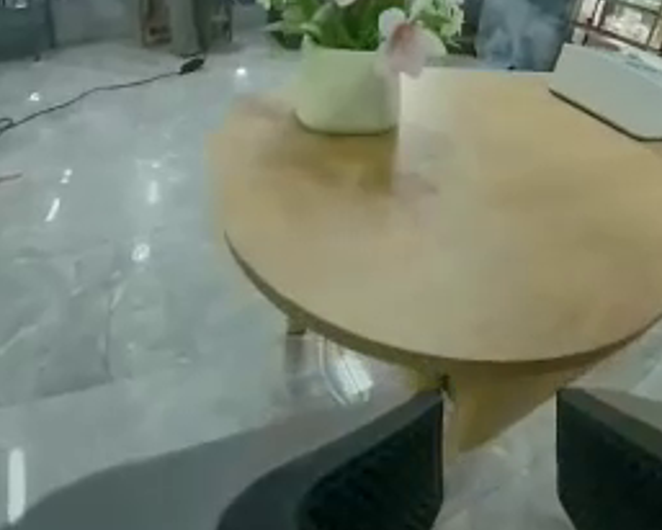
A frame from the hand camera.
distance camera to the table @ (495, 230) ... 25.7 centimetres
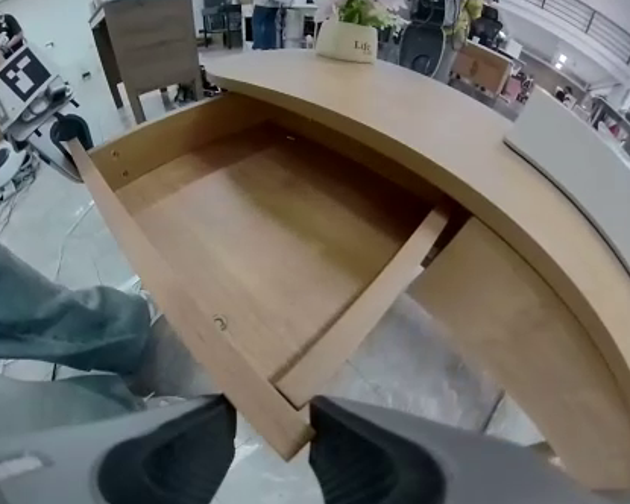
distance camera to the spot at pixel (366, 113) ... 20.4 centimetres
